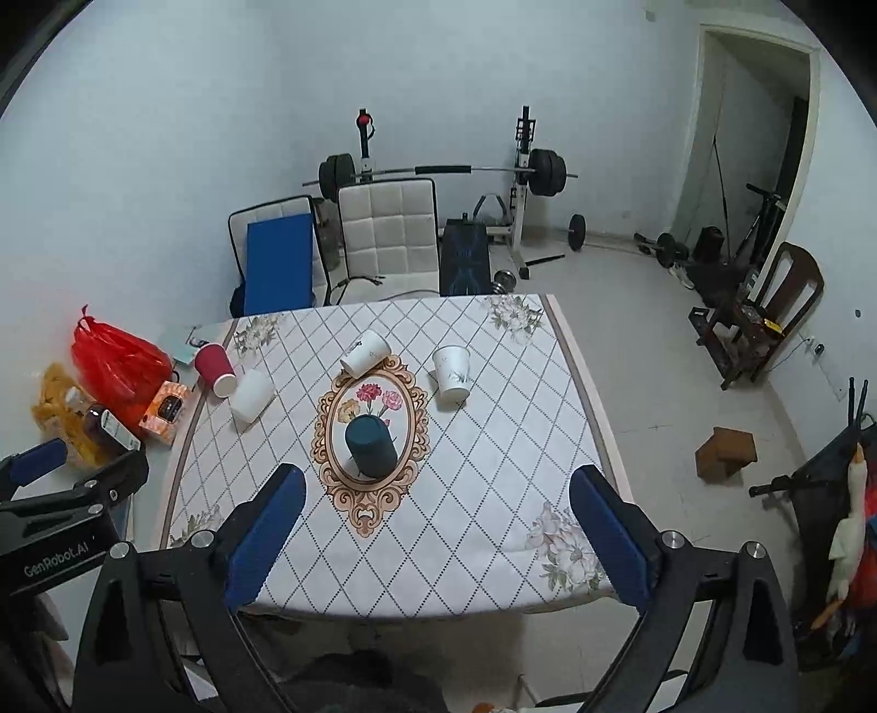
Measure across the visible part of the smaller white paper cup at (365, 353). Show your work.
Actual size ≈ 9.7 cm
Endpoints: (347, 372), (382, 337)
Apparent size = sqrt((382 - 347)^2 + (372 - 337)^2) = 49 px
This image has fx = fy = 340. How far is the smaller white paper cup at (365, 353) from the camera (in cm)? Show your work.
Distance = focal length * actual size / apparent size = 340 * 9.7 / 49 = 67.3 cm
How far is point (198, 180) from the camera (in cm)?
89.5
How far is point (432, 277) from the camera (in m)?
1.418
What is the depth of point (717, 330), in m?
1.767
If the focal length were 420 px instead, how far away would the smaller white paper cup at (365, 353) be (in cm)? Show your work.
Distance = focal length * actual size / apparent size = 420 * 9.7 / 49 = 83.1 cm
